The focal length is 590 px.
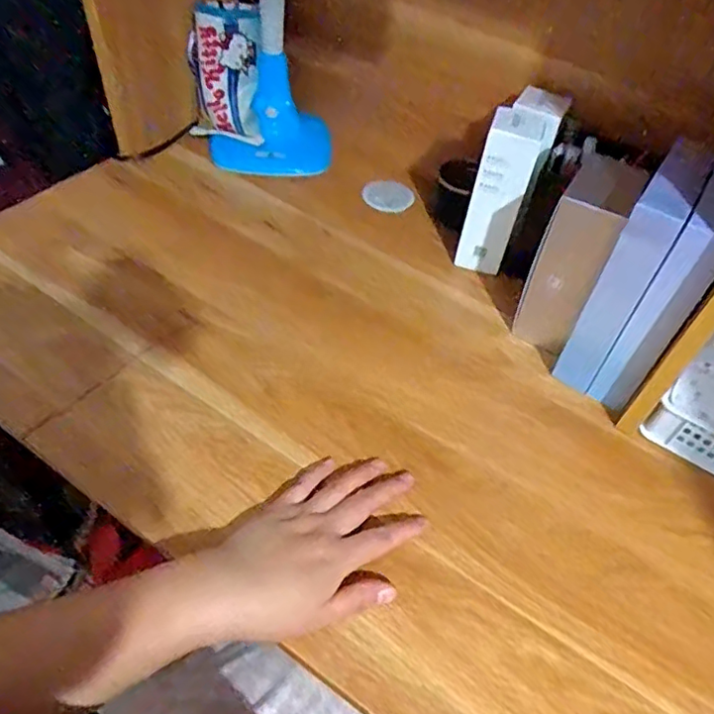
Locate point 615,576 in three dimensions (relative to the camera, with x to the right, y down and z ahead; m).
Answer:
(0.201, 0.171, 0.453)

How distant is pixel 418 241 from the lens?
707 millimetres

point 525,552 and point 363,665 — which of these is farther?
point 525,552

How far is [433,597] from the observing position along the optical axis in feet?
1.389

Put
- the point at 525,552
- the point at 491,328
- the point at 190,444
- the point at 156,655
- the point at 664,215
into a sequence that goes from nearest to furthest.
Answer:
the point at 156,655
the point at 664,215
the point at 525,552
the point at 190,444
the point at 491,328

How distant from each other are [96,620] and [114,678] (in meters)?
0.036

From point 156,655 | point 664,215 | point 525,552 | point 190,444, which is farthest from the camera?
point 190,444

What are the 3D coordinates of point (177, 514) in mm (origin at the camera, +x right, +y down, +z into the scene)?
(-147, 129, 494)

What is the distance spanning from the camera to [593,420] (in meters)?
0.534

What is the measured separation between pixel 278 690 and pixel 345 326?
1.135 ft

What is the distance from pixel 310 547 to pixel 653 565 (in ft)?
0.908

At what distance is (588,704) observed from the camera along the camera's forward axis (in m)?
0.388

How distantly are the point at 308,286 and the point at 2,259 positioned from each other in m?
0.338

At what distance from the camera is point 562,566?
45.6cm

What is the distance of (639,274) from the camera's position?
17.45 inches

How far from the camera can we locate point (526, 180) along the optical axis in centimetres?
55.9

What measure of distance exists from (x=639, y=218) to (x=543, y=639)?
1.015 ft

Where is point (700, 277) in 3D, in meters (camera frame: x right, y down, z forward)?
(0.250, -0.058, 0.416)

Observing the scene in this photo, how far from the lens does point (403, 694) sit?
38.3cm

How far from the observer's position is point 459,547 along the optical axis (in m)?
0.454

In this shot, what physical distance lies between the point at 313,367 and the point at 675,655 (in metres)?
0.371

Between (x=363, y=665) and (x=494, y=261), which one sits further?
(x=494, y=261)

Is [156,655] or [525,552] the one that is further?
[525,552]
